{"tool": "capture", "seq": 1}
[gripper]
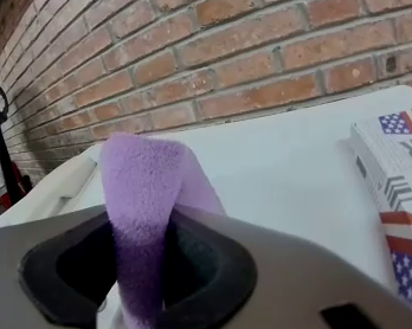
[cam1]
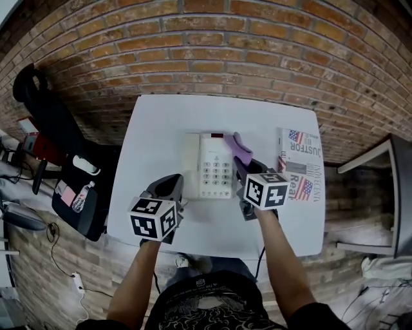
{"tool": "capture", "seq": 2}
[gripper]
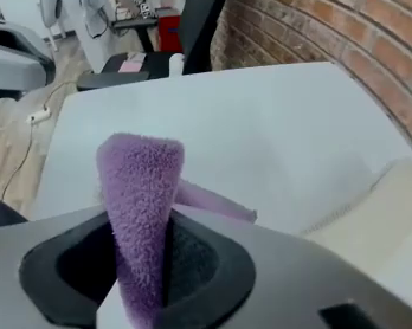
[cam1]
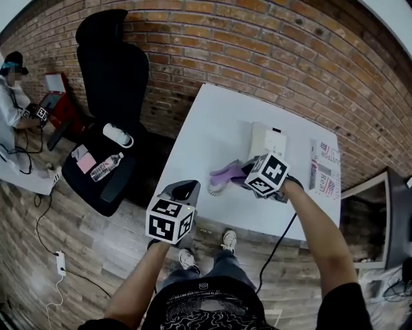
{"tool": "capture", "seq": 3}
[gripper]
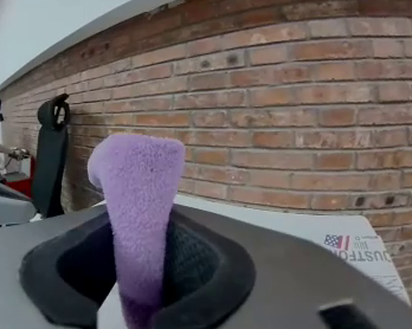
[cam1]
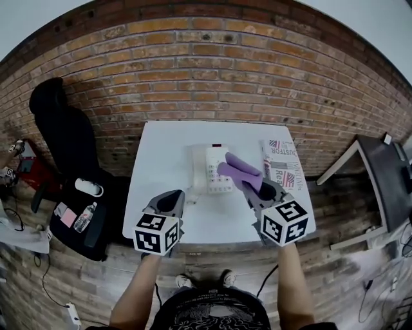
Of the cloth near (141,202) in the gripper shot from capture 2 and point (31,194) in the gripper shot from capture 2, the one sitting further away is point (31,194) in the gripper shot from capture 2.
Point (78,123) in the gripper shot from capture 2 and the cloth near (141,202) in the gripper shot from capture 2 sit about 21.7 cm from each other.
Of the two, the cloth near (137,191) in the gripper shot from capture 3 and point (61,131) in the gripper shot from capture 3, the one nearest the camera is the cloth near (137,191) in the gripper shot from capture 3.
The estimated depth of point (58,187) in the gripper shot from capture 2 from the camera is 16.7 cm.
